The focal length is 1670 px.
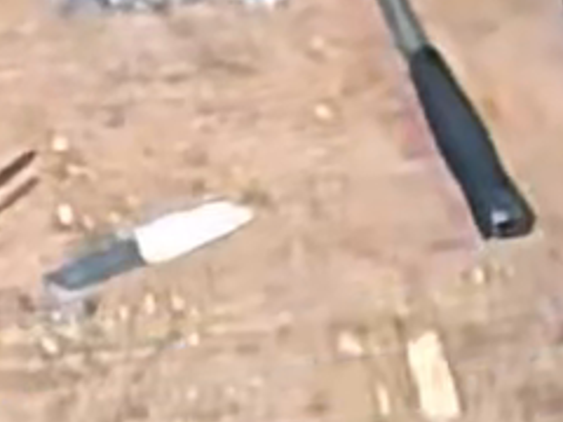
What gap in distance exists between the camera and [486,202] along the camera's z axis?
0.81 m

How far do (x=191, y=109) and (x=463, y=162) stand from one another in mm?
147

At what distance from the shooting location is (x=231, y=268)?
79.4 centimetres

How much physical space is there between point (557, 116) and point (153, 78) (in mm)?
213

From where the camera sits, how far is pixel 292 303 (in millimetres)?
786

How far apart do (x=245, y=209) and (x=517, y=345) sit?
0.494 ft

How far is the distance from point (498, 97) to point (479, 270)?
4.29 inches

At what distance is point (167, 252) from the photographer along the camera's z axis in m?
0.80

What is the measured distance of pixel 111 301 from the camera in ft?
2.52

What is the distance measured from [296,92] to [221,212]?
10.1 cm

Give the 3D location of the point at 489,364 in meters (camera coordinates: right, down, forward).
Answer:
(0.093, 0.069, 0.758)

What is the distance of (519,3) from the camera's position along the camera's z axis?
961mm

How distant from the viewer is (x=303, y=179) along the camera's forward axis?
843mm

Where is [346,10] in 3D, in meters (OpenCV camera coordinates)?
(0.037, -0.115, 0.957)

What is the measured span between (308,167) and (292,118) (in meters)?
0.04

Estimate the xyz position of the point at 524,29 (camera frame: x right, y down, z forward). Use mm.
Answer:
(136, -102, 943)

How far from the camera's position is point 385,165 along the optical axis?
2.791 ft

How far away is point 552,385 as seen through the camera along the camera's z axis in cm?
74.7
